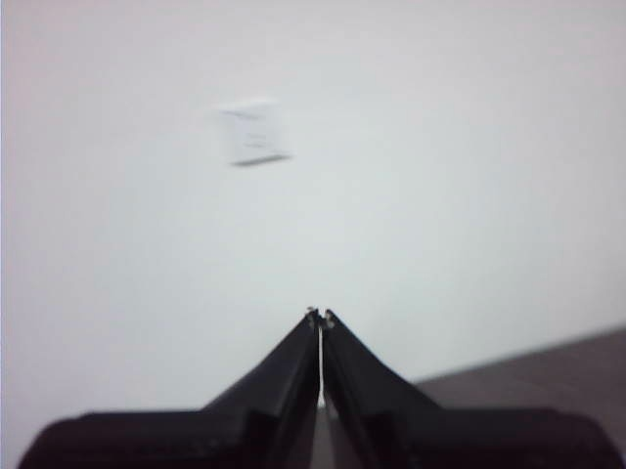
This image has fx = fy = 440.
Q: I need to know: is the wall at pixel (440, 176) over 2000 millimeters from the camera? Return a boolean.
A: false
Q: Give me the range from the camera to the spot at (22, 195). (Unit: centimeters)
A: The estimated depth of the spot at (22, 195) from the camera is 67.8 centimeters.
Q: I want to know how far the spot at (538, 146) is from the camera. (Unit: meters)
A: The distance from the camera to the spot at (538, 146) is 0.832 meters.
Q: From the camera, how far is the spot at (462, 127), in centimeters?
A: In this image, the depth of the spot at (462, 127) is roughly 79.7 centimeters.
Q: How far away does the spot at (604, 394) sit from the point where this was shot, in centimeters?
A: The range from the camera to the spot at (604, 394) is 75.1 centimeters.
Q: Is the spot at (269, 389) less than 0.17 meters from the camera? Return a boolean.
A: true
